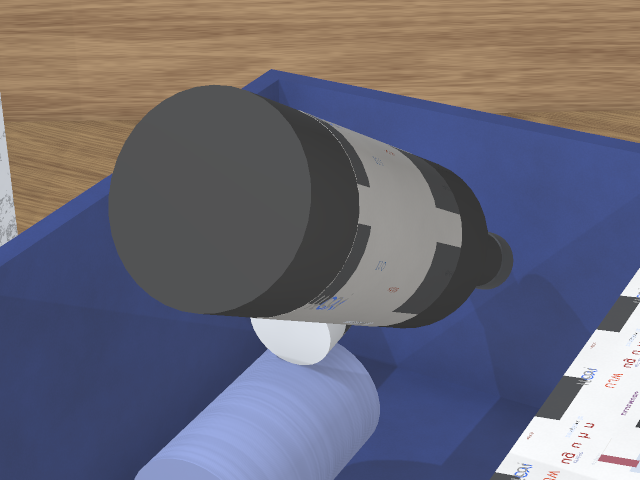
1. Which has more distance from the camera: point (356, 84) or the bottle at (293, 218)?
Point (356, 84).
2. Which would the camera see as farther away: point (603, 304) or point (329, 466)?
Point (603, 304).
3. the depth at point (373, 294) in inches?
About 21.2 in.
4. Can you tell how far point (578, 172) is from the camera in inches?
About 28.9 in.
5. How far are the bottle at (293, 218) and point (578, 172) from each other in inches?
About 12.1 in.
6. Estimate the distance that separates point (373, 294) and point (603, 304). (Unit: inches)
About 10.1 in.
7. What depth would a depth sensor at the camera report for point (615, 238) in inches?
About 29.1 in.
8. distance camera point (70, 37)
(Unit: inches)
About 133.1 in.
